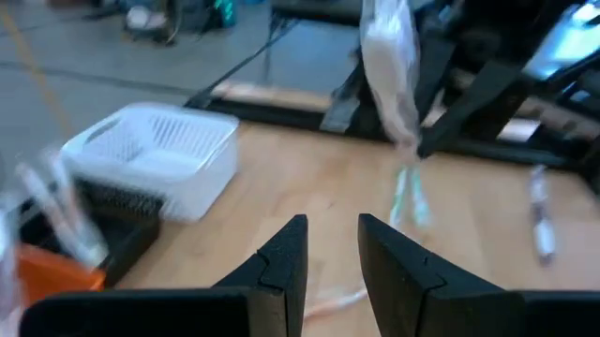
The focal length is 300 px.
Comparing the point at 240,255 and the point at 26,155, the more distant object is the point at 26,155.
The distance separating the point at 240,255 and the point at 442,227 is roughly 266 mm.
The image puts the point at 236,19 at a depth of 5025 mm.
